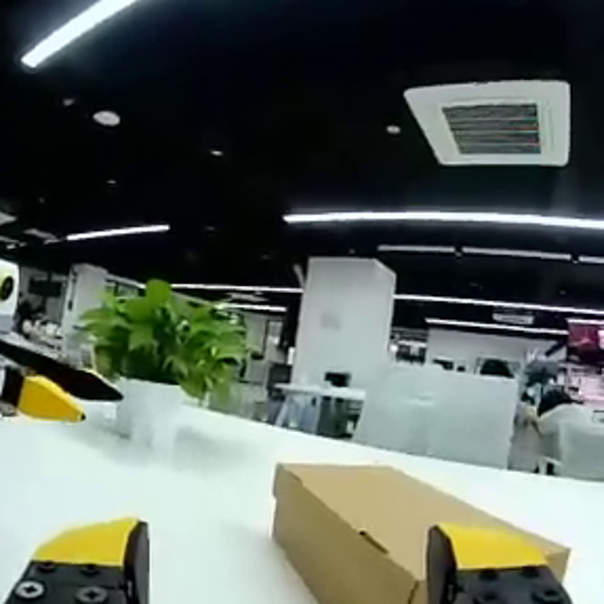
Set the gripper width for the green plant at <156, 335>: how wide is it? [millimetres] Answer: Around 177 mm across.
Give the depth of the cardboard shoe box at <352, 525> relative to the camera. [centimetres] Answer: That's 31.0 cm.
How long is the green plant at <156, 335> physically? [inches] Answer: I'd guess 13.9 in.
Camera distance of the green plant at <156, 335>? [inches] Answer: Depth: 33.0 in.
